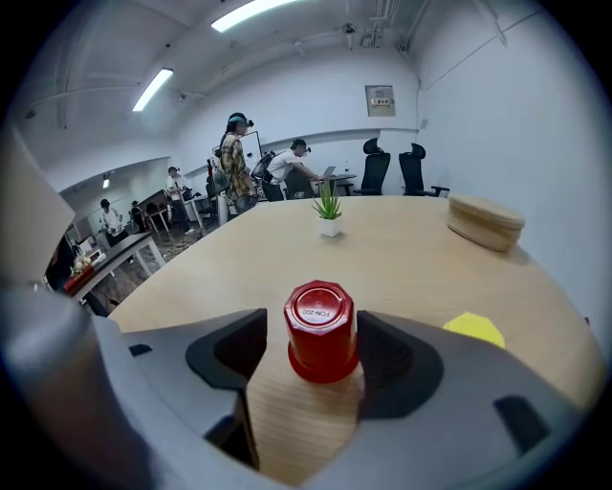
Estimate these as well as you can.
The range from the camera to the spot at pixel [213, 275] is 26 centimeters.
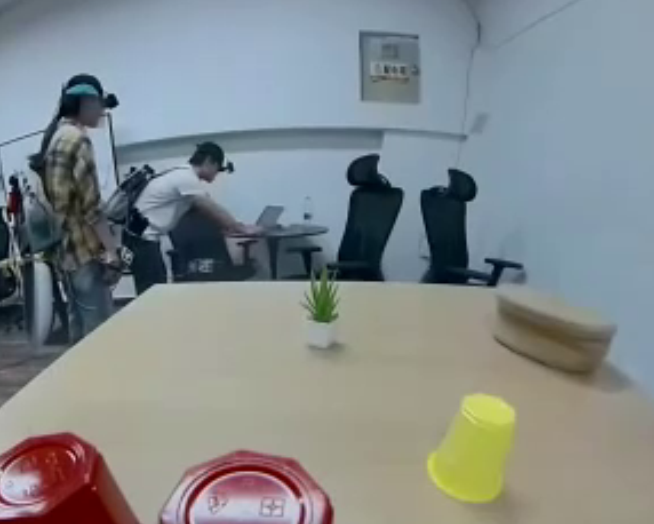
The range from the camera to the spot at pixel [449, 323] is 69 centimeters.
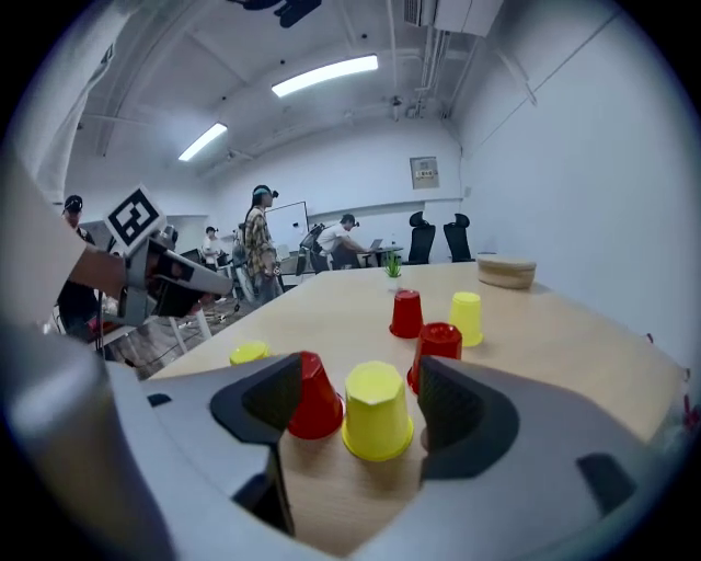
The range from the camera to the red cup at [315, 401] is 13 centimeters.
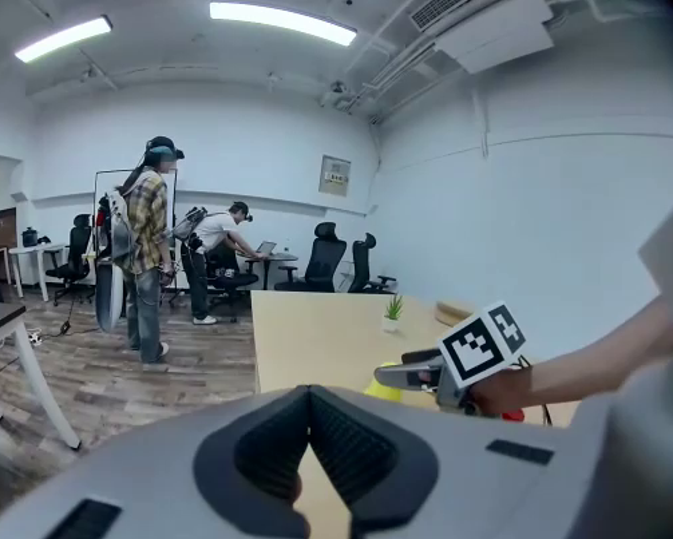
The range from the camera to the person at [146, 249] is 90 centimeters.
